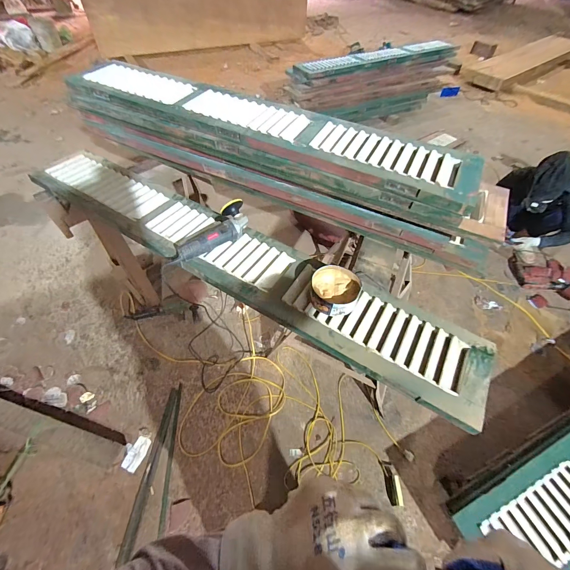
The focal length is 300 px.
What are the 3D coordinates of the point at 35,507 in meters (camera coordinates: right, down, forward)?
(-1.006, 0.900, 1.198)

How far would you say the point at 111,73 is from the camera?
1.357 meters

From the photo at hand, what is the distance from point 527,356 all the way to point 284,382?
55.12 inches

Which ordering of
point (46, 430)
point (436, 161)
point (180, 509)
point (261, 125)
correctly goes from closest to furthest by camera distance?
1. point (436, 161)
2. point (261, 125)
3. point (180, 509)
4. point (46, 430)

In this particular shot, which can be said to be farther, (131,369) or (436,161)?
(131,369)

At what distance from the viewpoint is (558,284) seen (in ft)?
6.638

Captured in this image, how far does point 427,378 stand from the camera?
795 millimetres

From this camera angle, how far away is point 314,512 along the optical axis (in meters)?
0.248

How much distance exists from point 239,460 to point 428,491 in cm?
83.8

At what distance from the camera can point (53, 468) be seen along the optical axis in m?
1.262

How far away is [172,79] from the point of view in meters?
1.299

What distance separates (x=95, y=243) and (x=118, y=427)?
134.9 cm

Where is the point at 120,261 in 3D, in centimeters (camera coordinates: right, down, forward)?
(-90.1, -12.6, 162.5)

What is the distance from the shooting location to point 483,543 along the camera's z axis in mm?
219

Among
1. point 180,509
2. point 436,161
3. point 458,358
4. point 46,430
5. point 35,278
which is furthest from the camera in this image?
point 35,278

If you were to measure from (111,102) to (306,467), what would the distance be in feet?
5.810

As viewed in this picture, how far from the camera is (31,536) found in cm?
115.4

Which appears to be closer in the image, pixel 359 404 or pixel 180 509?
pixel 180 509

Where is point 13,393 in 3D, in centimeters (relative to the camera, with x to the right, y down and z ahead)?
(-135.0, 54.1, 147.7)

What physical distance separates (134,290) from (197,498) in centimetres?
113.3

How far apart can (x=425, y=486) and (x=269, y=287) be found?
45.58 inches

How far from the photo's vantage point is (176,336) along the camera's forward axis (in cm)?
167.9

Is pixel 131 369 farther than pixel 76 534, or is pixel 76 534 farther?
pixel 131 369
